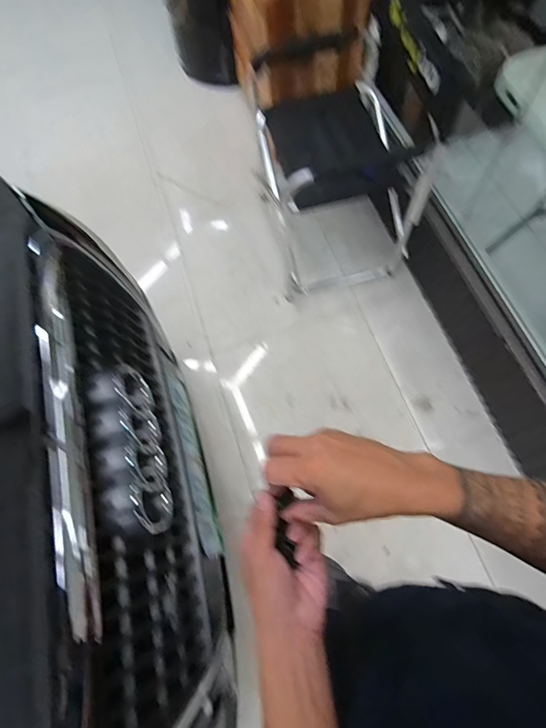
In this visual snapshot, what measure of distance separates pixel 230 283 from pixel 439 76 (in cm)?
93.5

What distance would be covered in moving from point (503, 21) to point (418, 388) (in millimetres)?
1474

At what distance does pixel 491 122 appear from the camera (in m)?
1.538

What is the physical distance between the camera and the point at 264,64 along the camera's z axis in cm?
142.2

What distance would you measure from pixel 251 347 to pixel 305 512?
1.256m

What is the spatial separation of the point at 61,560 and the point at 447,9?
2294 millimetres

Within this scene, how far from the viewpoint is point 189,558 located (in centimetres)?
71.8

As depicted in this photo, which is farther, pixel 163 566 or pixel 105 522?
pixel 163 566

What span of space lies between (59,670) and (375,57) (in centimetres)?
180.6

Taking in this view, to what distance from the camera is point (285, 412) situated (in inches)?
56.18

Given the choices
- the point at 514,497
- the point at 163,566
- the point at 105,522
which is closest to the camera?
the point at 514,497

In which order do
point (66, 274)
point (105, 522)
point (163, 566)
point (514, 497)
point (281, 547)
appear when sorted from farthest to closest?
1. point (66, 274)
2. point (163, 566)
3. point (105, 522)
4. point (281, 547)
5. point (514, 497)

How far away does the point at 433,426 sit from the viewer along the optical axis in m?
1.388

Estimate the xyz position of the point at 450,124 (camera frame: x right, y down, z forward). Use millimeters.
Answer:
(486, -658, 1117)

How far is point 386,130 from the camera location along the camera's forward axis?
1.489 meters

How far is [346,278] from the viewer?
1.642 metres

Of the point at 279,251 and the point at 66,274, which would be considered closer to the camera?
the point at 66,274

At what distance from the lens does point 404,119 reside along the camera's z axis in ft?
5.281

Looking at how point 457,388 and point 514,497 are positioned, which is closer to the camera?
point 514,497

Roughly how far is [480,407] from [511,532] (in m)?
1.234

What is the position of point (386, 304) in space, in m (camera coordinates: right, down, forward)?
(0.440, -0.230, 1.574)

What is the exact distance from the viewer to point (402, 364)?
1.511 meters

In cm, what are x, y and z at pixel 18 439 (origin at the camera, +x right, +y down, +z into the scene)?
(-33.9, 10.1, 53.9)
